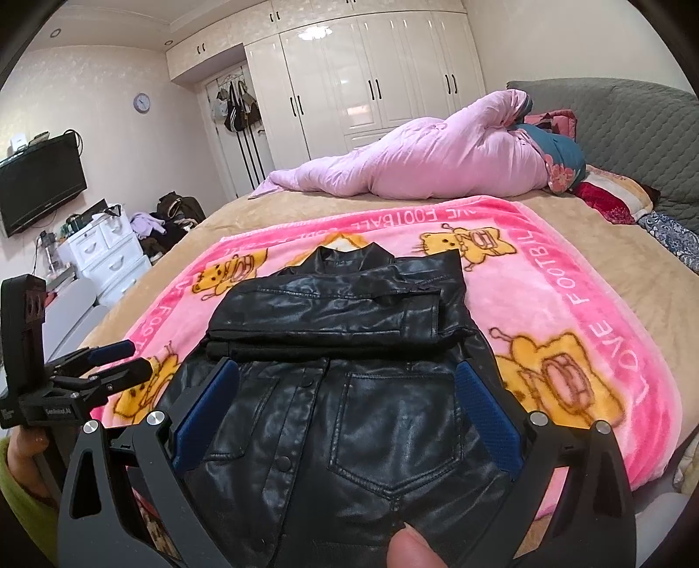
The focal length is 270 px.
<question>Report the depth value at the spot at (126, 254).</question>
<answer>134.8 centimeters or so.</answer>
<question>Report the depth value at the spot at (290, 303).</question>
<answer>43.2 centimeters or so.</answer>
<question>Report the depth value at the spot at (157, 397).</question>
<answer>33.2 centimeters or so.</answer>
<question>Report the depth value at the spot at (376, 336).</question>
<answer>33.4 centimeters or so.</answer>
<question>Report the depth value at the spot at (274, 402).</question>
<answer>29.6 centimeters or so.</answer>
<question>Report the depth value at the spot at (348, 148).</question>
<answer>246.9 centimeters or so.</answer>
